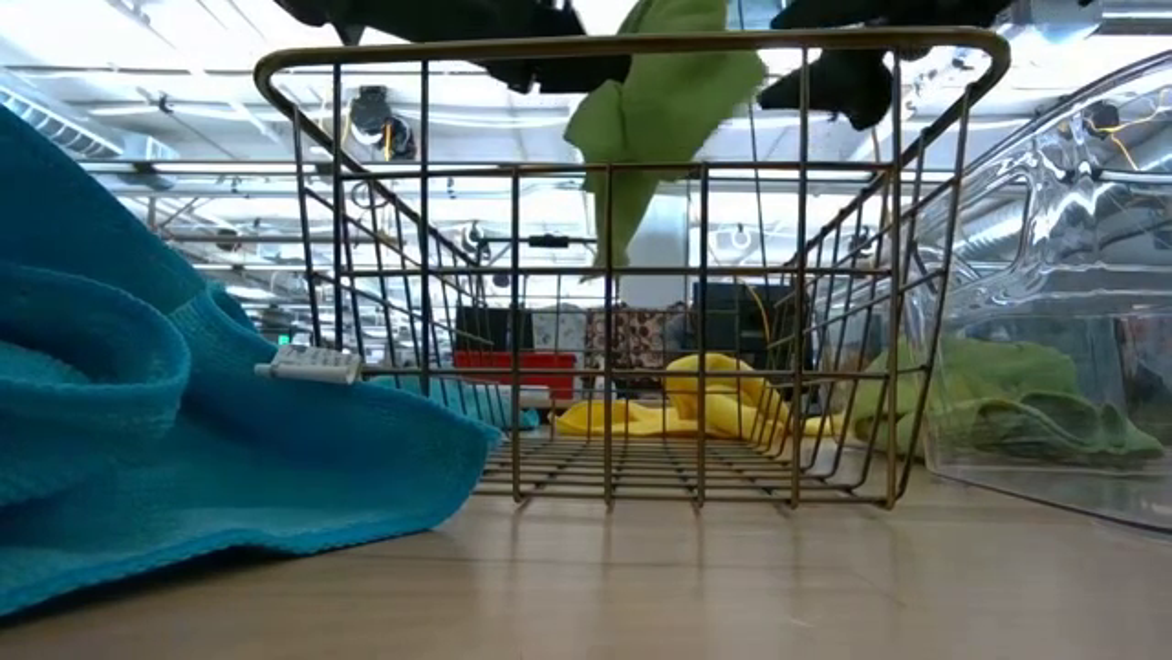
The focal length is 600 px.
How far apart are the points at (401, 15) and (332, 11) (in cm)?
4.3
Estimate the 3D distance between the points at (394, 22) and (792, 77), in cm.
27.2
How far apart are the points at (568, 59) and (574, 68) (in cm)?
0.7
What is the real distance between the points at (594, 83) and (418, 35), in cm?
12.2
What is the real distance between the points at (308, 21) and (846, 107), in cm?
38.9
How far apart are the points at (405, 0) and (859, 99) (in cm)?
31.1
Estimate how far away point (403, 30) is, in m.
0.40
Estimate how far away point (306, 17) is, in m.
0.43
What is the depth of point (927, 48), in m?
0.38
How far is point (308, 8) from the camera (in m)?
0.42
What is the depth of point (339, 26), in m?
0.39
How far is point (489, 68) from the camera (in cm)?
33.7
